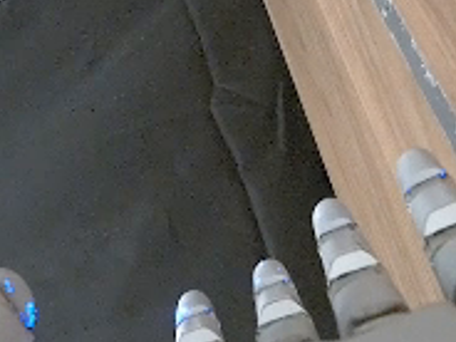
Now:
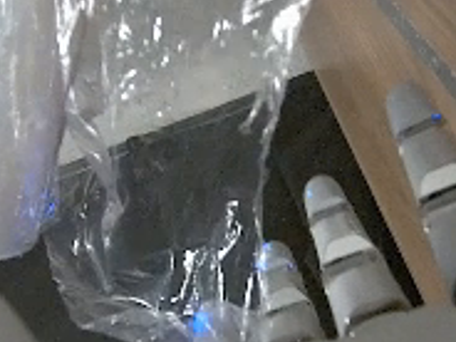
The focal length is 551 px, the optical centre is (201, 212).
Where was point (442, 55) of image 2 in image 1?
out of view
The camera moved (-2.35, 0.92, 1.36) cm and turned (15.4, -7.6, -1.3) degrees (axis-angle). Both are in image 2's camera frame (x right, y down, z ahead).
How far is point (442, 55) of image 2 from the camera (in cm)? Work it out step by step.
Same point in image 1: out of view, so can't triangulate
Depth ≈ 38.4 cm
